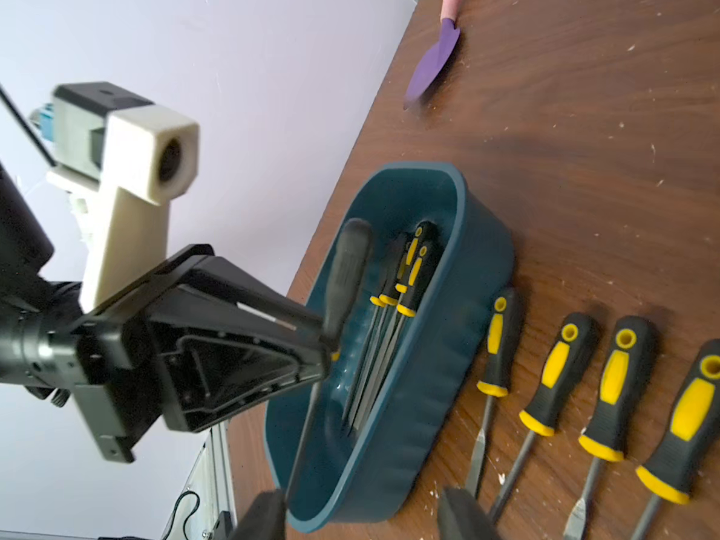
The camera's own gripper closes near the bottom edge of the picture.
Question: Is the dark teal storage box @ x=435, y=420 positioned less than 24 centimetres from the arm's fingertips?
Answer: Yes

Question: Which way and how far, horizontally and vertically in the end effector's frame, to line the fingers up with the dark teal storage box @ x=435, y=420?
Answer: 5.7 centimetres right; 10.6 centimetres down

